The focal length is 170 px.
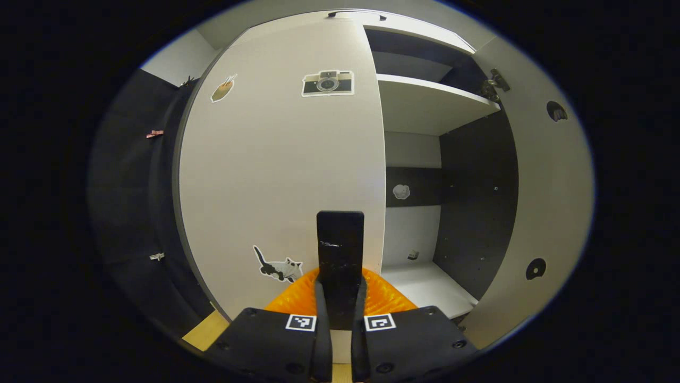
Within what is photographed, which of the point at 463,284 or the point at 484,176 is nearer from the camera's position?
the point at 484,176

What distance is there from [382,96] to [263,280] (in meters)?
0.341

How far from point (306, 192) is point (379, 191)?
65mm

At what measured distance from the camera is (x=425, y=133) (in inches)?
16.65

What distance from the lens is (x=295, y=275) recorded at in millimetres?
158

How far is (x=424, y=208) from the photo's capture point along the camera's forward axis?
470 mm

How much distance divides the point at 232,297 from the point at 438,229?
56.7cm

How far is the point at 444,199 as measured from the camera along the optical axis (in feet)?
1.441

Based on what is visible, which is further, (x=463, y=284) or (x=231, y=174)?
(x=463, y=284)

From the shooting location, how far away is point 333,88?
144 mm

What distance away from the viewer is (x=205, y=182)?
15.3cm

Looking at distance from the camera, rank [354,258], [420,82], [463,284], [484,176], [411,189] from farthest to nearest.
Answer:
[411,189] > [463,284] > [484,176] > [420,82] > [354,258]

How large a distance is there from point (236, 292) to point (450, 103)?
477mm

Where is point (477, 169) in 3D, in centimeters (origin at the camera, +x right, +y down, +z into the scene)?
(30.1, -6.1, 27.4)

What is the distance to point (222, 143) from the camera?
0.149 metres

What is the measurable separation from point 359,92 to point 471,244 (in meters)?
0.408

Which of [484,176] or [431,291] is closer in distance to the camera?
[484,176]

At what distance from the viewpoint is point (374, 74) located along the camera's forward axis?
0.141 m

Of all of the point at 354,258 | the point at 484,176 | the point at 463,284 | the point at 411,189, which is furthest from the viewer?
the point at 411,189

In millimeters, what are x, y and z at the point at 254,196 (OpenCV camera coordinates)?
(-82, 3, 153)

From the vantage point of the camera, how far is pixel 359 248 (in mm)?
108

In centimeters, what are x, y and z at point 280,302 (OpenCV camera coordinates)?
(-3.5, 7.4, 7.8)

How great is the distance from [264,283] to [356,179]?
17.0cm
